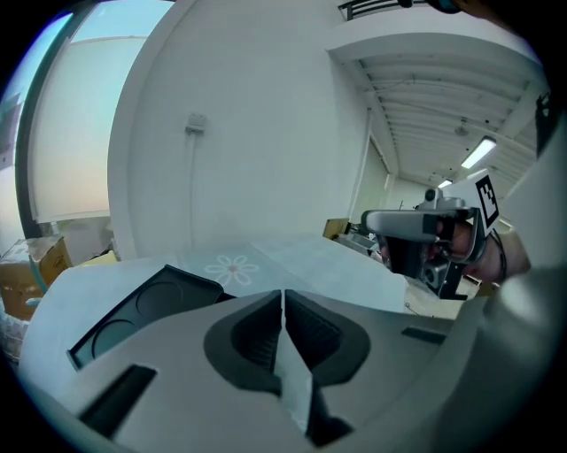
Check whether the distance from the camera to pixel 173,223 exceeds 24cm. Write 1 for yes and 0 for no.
1
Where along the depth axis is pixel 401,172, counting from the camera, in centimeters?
Pixel 401,172 appears at a camera distance of 369.3cm.
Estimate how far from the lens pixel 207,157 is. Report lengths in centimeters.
Pixel 207,157 is at a depth of 54.0cm.
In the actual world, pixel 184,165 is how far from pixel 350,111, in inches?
In the real scene, pixel 184,165 and pixel 350,111 are separated by 66.1in, point to point.
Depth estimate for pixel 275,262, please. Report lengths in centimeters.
From the lens, pixel 275,262 is about 45.7cm away.
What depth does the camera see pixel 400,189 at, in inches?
Pixel 400,189 has a depth from the camera of 145.8in.
